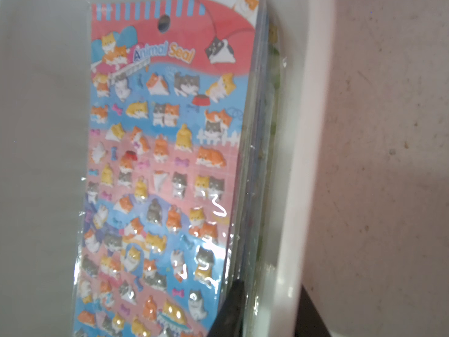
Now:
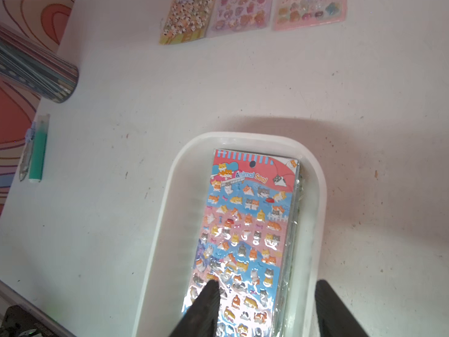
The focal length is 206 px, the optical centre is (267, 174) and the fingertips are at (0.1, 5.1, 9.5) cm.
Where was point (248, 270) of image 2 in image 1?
[167, 251]
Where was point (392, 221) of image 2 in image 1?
out of view
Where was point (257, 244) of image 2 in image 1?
[180, 198]
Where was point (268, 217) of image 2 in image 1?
[198, 140]
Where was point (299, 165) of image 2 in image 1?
[266, 5]
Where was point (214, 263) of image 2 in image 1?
[112, 236]
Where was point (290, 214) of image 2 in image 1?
[244, 128]
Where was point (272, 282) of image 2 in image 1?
[212, 276]
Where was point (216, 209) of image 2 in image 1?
[105, 134]
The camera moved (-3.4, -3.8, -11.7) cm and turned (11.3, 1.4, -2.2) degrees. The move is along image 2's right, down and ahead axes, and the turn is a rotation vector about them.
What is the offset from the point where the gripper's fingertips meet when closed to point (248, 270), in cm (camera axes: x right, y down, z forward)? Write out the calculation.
Same point in image 1: (167, 251)
Lens distortion: small
With the camera's turn undone = (167, 251) rotated by (-11.3, -1.4, 2.2) degrees = (146, 298)
Parallax in x = 146 - 248 = -102 px
Pixels from centre = 146 - 267 = -121 px
Depth = (focal length × move right - pixels from centre × move ahead) / parallax = (206 × (-3.4) - (-121) × (-11.7)) / (-102) = (-700.4 - 1415.7) / (-102) = -2116.1 / (-102) = 20.7 cm
Right of the camera ≈ -1.9 cm
Down from the camera ≈ 9.1 cm
Offset = (right, down, depth) - fingertips = (-1.9, 9.1, 20.7) - (0.1, 5.1, 9.5) = (-2.0, 4.0, 11.2) cm
Between the fingers? no
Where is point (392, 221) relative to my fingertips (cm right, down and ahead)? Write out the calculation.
Same point in image 1: out of view, so can't triangulate
Depth ≈ 20.6 cm
Right of the camera ≈ 12.6 cm
Down from the camera ≈ 4.4 cm
Offset = (right, down, depth) - fingertips = (12.6, 4.4, 20.6) - (0.1, 5.1, 9.5) = (12.5, -0.7, 11.1) cm
Between the fingers? no
